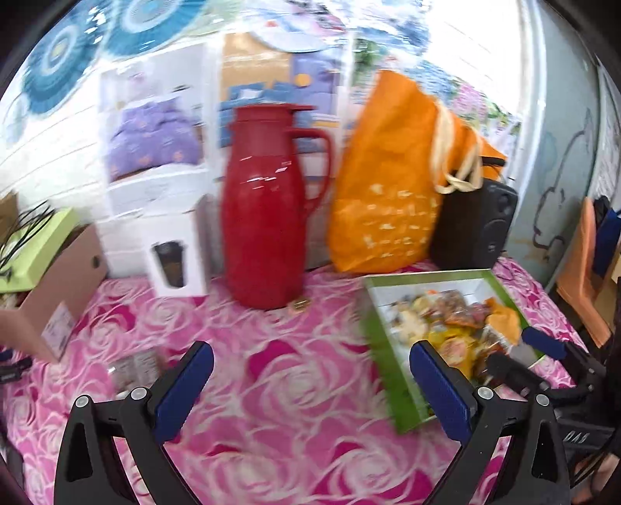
Looking at this photo, what's the depth of the spot at pixel (311, 476), in centimetres? -> Around 17.6 centimetres.
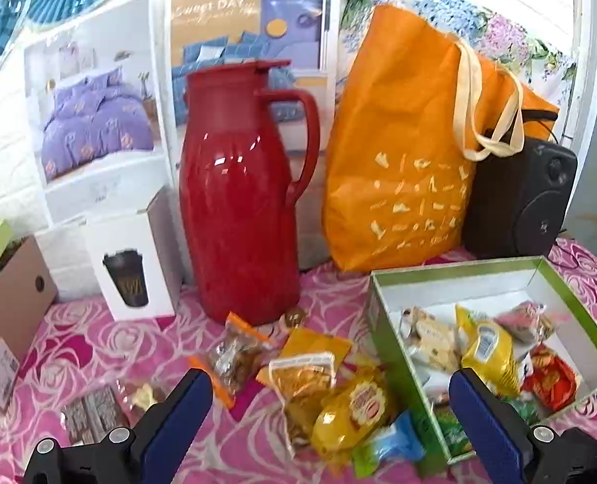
Looking at this photo, what's the depth of the spot at pixel (167, 136), in centimetres? -> Around 35.0 centimetres.
